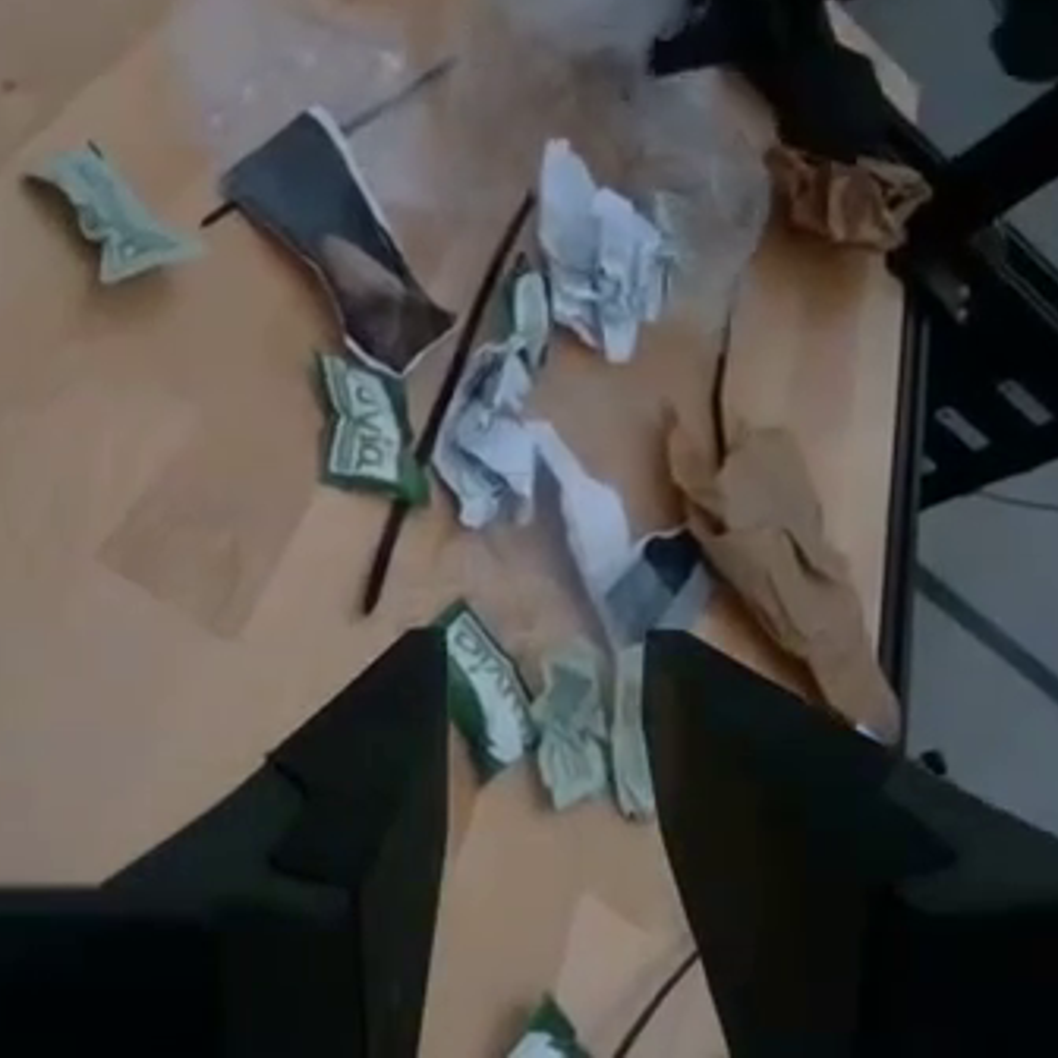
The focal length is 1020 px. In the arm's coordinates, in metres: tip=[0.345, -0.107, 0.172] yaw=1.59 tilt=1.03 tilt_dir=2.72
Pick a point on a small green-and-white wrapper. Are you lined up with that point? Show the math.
Small green-and-white wrapper: at (486, 684)
Spot straight below the gripper: (74, 900)
Gap right in the image ≈ 0.104 m
Gap up in the image ≈ 0.069 m
Image right, in the arm's axes = (cos(yaw), sin(yaw)) = (cos(1.59), sin(1.59)) = (-0.019, 1.000)
Image up, in the arm's axes = (-sin(yaw), cos(yaw)) = (-1.000, -0.019)
Move = gap right × image right + gap up × image up = 0.104 × (-0.019, 1.000) + 0.069 × (-1.000, -0.019) = (-0.071, 0.103) m
Goal = tip + move = (0.345, -0.107) + (-0.071, 0.103) = (0.274, -0.004) m
Length of the move = √((-0.071)² + 0.103²) = 0.125 m
Lined up (within 0.02 m)? 0.125 ≥ 0.02, so no
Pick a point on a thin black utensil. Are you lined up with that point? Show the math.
Thin black utensil: at (486, 291)
Spot straight below the gripper: (74, 900)
Gap right in the image ≈ 0.108 m
Gap up in the image ≈ 0.229 m
Image right, in the arm's axes = (cos(yaw), sin(yaw)) = (cos(1.59), sin(1.59)) = (-0.019, 1.000)
Image up, in the arm's axes = (-sin(yaw), cos(yaw)) = (-1.000, -0.019)
Move = gap right × image right + gap up × image up = 0.108 × (-0.019, 1.000) + 0.229 × (-1.000, -0.019) = (-0.231, 0.104) m
Goal = tip + move = (0.345, -0.107) + (-0.231, 0.104) = (0.114, -0.003) m
Length of the move = √((-0.231)² + 0.104²) = 0.253 m
Lined up (within 0.02 m)? 0.253 ≥ 0.02, so no
